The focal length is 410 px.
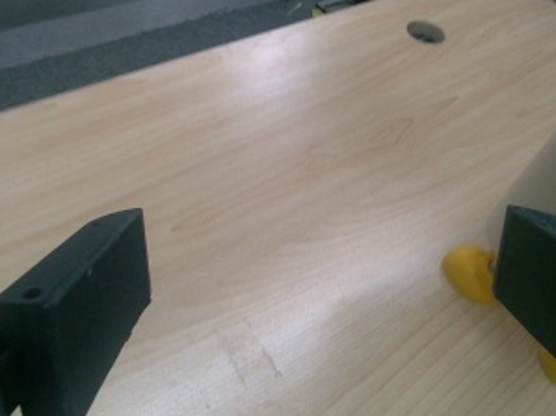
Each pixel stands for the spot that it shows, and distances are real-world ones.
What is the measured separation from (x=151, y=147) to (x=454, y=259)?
25.7cm

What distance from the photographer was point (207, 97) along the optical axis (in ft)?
1.26

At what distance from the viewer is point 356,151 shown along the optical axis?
36.5cm

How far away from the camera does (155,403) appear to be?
9.24 inches

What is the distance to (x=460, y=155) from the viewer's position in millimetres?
377

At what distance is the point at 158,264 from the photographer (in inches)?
11.18

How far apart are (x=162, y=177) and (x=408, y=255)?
0.665 ft

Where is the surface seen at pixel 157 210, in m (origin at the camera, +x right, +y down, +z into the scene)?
(-0.092, 0.002, 0.308)

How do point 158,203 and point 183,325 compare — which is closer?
point 183,325

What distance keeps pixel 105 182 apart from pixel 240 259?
12.5 centimetres

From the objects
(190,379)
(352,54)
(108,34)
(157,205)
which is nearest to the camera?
(190,379)

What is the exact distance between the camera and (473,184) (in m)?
0.36

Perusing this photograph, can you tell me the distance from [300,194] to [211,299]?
113 millimetres

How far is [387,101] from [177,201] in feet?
0.77

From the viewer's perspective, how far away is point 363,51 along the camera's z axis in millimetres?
454

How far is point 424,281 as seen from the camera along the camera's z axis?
29.9 cm

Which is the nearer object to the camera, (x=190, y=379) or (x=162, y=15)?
(x=190, y=379)

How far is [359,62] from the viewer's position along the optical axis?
0.44 meters

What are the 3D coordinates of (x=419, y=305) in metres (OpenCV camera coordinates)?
(0.100, 0.069, 0.287)

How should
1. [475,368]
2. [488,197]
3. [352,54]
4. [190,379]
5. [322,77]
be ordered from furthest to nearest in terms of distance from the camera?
[352,54] > [322,77] > [488,197] > [475,368] > [190,379]

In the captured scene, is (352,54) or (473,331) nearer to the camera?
(473,331)

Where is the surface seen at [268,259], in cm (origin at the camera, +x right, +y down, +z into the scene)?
(-0.7, 3.7, 29.6)

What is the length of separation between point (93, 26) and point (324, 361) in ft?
4.84
